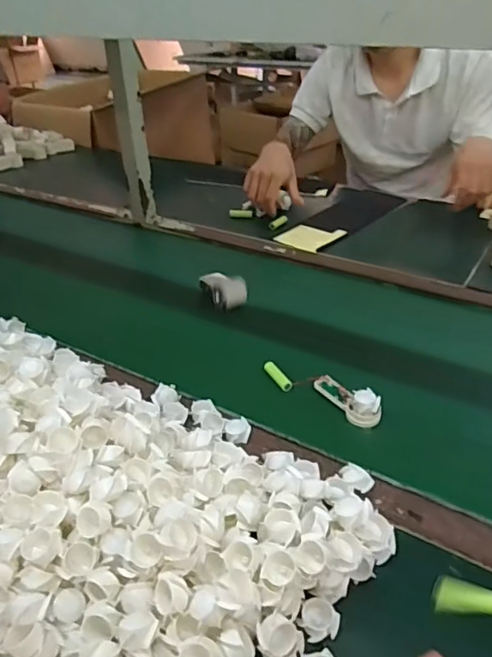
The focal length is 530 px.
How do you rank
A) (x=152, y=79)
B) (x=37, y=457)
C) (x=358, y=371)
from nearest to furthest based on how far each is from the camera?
(x=37, y=457), (x=358, y=371), (x=152, y=79)

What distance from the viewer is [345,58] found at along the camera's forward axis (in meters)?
1.23

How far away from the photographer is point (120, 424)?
505 millimetres

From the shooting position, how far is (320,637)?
407 mm

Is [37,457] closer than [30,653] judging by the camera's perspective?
No

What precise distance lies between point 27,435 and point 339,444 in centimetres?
84.8

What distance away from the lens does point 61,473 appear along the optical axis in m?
0.46

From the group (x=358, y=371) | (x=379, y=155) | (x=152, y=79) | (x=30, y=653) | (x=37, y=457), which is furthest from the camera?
(x=152, y=79)

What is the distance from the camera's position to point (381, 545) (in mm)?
457

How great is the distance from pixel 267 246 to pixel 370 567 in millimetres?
682

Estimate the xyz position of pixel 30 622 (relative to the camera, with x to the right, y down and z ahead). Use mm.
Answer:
(-157, 213, 383)

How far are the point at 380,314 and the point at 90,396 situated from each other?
0.72m

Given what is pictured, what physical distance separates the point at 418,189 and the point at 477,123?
0.723 feet

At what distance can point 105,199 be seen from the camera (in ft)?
6.27

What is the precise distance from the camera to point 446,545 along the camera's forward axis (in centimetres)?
47.2

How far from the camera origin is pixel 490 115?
1184 millimetres

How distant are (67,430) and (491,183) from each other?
90.0 cm

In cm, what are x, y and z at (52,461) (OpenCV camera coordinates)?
(-16.6, 11.4, 45.2)

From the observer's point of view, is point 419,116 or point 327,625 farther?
point 419,116

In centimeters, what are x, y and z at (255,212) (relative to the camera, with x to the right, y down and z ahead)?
(1.9, -25.0, 113.8)

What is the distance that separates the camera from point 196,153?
2.08 meters

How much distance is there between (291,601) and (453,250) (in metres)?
0.95
